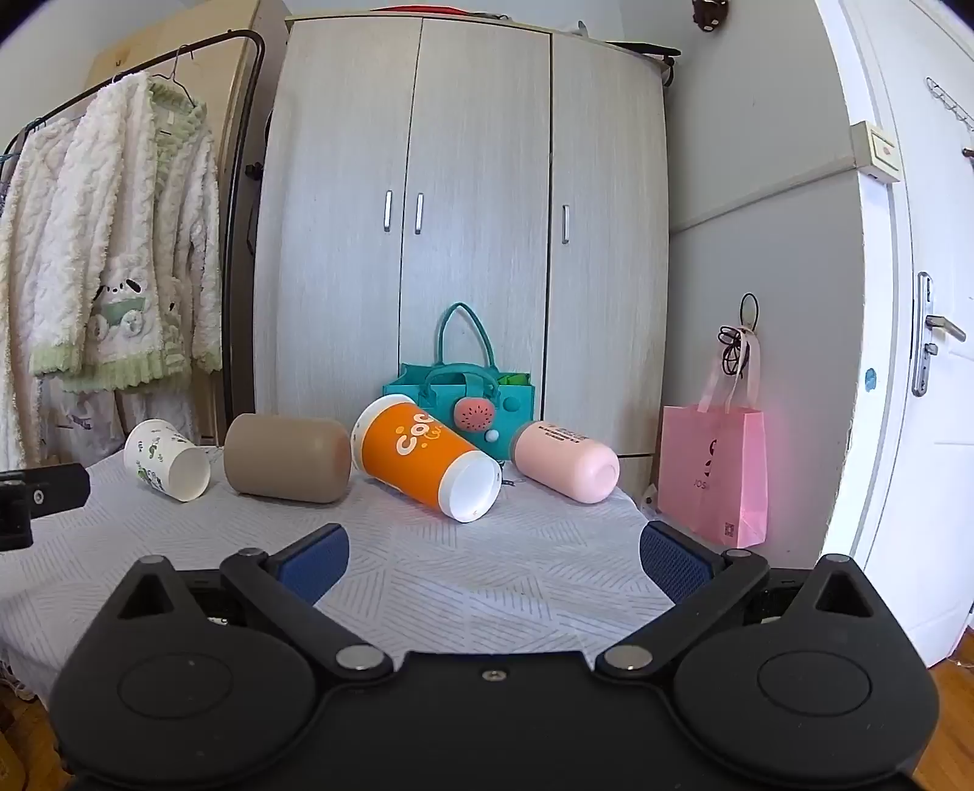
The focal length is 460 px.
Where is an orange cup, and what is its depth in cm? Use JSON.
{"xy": [400, 443], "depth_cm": 38.9}
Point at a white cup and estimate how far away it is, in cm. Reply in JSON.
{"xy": [160, 457], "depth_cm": 32.8}
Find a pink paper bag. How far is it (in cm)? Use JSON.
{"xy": [711, 454], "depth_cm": 85.6}
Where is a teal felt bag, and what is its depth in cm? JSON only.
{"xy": [437, 386], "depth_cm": 85.1}
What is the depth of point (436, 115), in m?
0.901
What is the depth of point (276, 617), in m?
0.064
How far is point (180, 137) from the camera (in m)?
0.642
